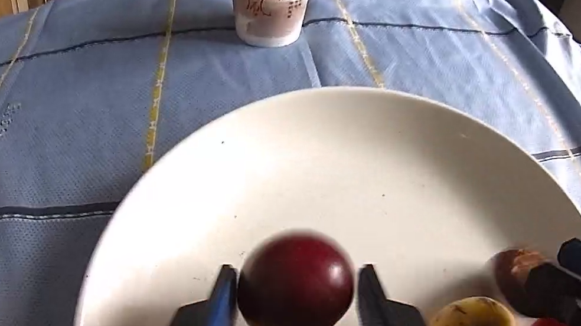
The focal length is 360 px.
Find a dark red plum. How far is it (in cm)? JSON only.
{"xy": [295, 298], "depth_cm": 10.2}
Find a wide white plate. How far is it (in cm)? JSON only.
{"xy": [361, 164], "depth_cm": 19.5}
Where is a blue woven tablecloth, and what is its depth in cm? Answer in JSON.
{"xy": [6, 151], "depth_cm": 19.0}
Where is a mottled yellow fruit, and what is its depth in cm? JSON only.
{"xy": [479, 325], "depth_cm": 11.6}
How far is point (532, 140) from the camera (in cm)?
24.3
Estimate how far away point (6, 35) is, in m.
0.26
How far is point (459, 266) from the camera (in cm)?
17.2
